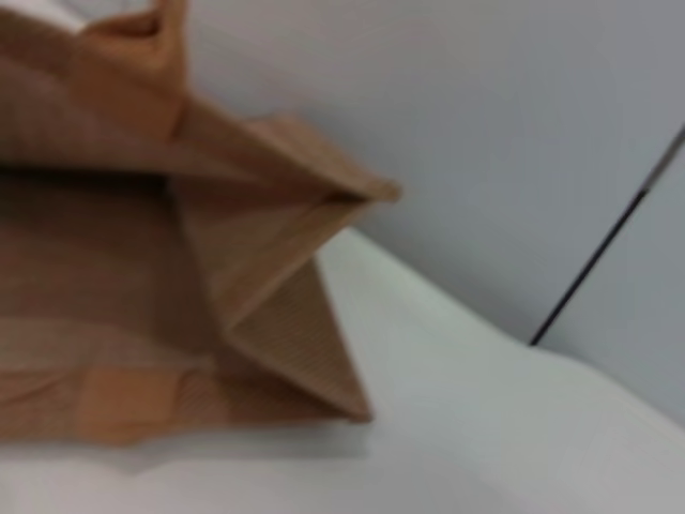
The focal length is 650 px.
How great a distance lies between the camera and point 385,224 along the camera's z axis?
46.5cm

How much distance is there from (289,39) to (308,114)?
5.2 centimetres

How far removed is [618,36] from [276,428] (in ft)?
0.82

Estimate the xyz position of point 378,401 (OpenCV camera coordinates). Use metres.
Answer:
(0.014, 0.072, 0.327)

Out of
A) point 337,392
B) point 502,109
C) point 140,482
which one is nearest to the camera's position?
point 140,482

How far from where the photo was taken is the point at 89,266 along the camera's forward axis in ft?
1.09

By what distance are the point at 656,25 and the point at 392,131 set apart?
167 millimetres

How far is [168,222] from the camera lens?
0.38 metres

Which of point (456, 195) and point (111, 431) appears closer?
point (111, 431)

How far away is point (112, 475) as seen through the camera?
10.09 inches

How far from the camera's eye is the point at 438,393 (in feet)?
1.13

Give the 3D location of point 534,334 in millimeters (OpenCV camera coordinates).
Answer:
(122, 50, 430)

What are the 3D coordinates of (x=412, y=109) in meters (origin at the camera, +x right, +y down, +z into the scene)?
(0.040, -0.094, 0.409)

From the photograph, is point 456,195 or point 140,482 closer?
point 140,482

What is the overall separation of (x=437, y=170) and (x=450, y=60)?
0.07 m

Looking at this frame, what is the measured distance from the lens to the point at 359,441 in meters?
0.30

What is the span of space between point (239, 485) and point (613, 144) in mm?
253

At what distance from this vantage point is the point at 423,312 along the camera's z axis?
0.39 m

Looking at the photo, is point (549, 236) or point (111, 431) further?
point (549, 236)

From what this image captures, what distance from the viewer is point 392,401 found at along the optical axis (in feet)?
1.08

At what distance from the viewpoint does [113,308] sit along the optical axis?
31.6cm

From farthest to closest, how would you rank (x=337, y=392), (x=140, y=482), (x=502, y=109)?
(x=502, y=109), (x=337, y=392), (x=140, y=482)

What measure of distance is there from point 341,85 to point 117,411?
258 millimetres
